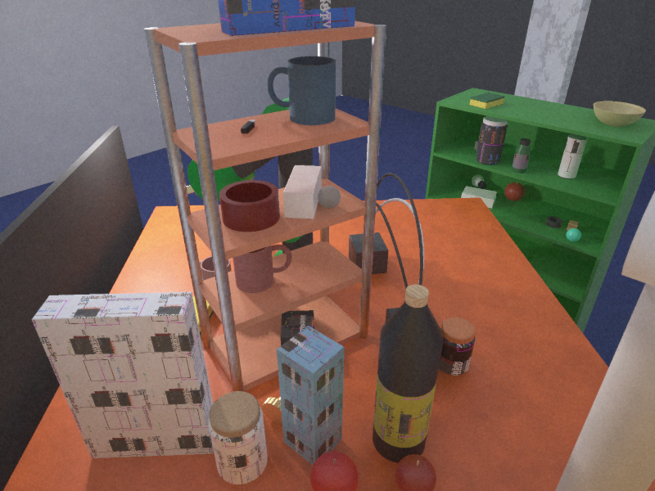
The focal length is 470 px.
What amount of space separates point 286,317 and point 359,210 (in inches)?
11.74

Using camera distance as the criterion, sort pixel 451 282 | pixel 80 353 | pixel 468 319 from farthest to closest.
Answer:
pixel 451 282 > pixel 468 319 > pixel 80 353

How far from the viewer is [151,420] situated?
721 millimetres

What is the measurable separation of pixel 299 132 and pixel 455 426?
1.838 ft

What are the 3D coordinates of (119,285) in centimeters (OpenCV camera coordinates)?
(-51.0, 9.7, 116.0)

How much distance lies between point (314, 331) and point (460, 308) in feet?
1.627

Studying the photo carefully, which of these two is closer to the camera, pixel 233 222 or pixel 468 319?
pixel 233 222

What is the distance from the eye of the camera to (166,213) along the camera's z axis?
1477mm

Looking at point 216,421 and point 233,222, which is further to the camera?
point 233,222

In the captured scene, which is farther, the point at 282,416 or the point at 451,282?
the point at 451,282

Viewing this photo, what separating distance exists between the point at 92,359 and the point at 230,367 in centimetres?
23.9

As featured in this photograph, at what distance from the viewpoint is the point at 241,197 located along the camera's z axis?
0.822 meters

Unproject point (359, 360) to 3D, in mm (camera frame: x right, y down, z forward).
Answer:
(63, 230, 946)

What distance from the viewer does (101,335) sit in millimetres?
628

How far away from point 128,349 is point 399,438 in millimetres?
419

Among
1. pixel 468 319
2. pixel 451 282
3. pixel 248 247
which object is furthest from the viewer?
pixel 451 282

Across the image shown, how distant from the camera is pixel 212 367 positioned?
3.051ft

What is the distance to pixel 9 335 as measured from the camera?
841mm

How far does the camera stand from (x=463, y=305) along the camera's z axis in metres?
1.092

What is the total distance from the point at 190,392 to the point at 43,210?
54.8 cm

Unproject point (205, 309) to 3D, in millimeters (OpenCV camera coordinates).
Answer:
(-238, 125, 923)

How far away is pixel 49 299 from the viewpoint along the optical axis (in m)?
0.642

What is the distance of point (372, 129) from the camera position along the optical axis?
0.761 metres
